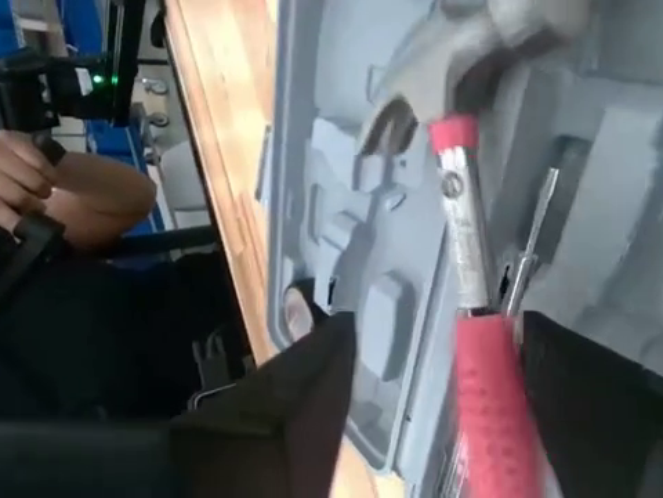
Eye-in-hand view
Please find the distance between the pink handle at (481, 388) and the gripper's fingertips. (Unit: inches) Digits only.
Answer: 0.7
